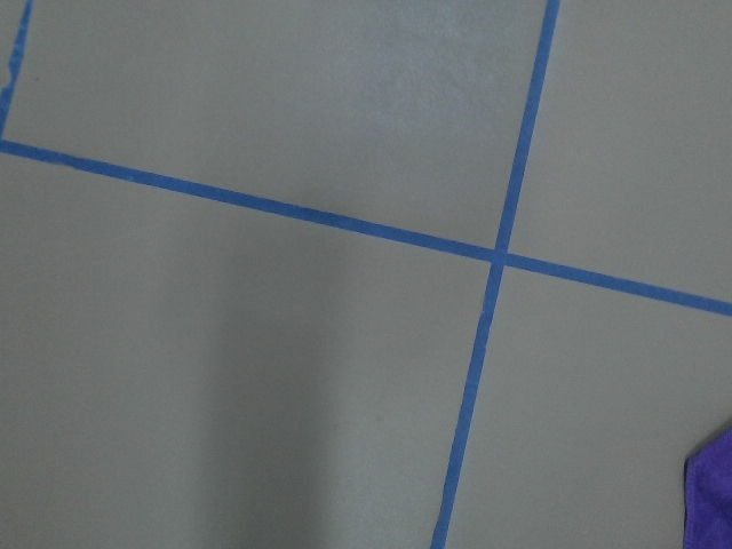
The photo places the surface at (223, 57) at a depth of 40.9 cm.
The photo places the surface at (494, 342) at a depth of 39.9 cm.
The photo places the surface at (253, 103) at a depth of 40.7 cm.
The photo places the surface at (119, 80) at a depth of 40.9 cm.
